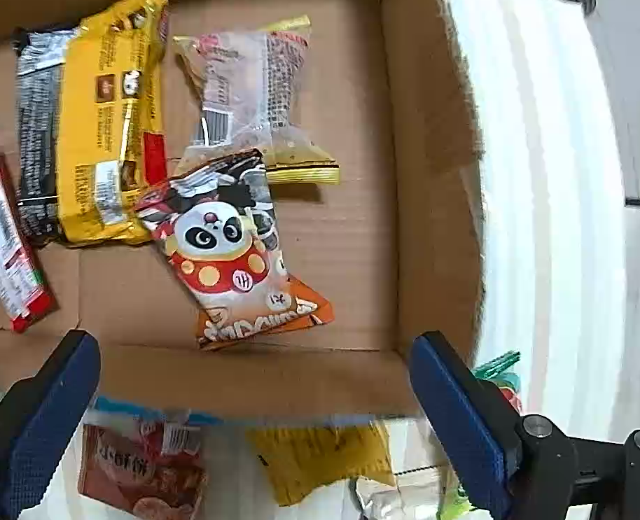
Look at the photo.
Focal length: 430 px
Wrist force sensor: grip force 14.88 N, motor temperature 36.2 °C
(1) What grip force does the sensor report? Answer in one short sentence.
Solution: The reported grip force is 14.88 N.
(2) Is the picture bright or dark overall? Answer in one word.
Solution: Bright
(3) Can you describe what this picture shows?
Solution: A gripper with two blue-padded fingers is held over a cardboard box with several snack packets inside it and more packets lying outside.
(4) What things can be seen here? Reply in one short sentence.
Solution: There is a cardboard box, several colourful snack packets, a striped pale surface and two gripper fingers.
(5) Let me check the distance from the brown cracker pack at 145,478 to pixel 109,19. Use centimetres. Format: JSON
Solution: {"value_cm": 31.1}
